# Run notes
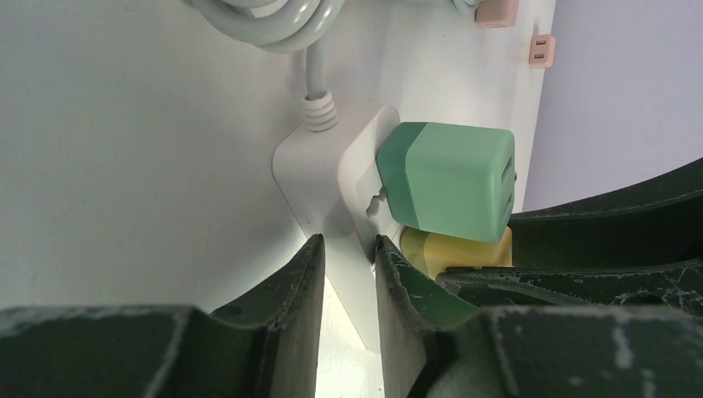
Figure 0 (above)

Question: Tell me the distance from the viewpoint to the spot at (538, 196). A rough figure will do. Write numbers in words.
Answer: seventy centimetres

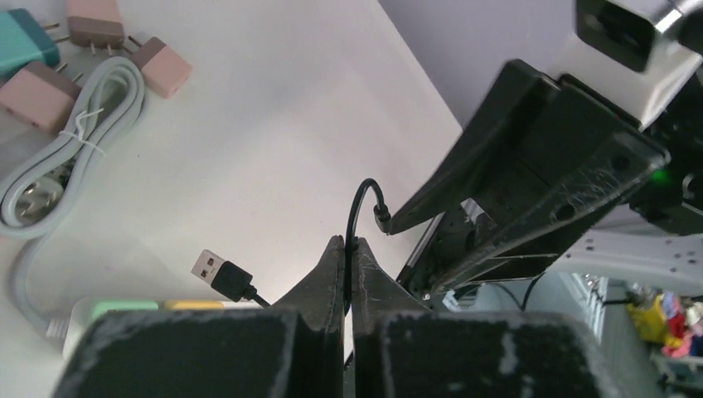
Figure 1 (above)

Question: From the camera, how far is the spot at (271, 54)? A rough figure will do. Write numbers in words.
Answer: forty-six centimetres

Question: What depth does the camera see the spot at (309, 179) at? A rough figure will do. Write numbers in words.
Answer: forty-five centimetres

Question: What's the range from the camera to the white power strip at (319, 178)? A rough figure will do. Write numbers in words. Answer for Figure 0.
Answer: thirteen centimetres

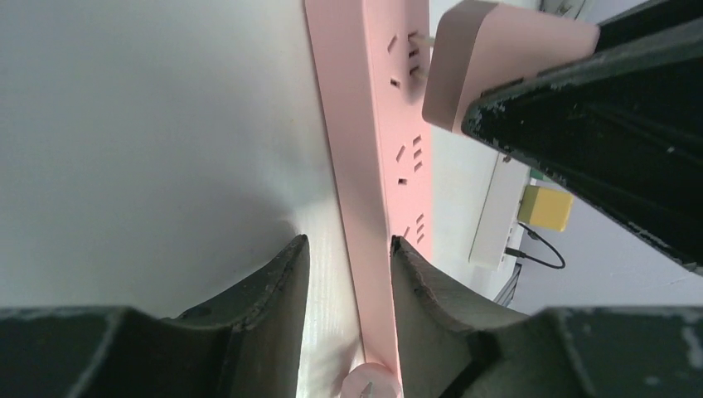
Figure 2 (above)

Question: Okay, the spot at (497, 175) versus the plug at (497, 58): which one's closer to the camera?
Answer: the plug at (497, 58)

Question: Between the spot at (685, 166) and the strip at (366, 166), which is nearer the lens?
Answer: the spot at (685, 166)

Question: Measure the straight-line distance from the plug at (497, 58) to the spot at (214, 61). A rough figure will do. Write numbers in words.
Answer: nine centimetres

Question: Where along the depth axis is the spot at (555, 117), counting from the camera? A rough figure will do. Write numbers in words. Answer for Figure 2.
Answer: eleven centimetres

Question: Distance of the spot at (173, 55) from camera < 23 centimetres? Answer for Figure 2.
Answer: yes

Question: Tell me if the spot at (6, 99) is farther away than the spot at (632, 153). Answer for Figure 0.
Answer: no

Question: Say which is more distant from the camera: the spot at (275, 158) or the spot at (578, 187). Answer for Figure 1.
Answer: the spot at (275, 158)

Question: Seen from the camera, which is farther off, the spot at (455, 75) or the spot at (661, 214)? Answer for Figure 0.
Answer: the spot at (455, 75)

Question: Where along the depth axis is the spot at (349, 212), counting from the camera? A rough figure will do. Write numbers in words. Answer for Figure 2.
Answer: seventeen centimetres

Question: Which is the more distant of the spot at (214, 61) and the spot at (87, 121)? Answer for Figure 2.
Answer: the spot at (214, 61)

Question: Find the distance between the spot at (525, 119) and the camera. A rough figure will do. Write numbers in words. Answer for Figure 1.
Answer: twenty-one centimetres

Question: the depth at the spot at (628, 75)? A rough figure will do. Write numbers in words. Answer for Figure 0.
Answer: sixty-one centimetres

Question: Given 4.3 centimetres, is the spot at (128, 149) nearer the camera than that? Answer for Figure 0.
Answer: no

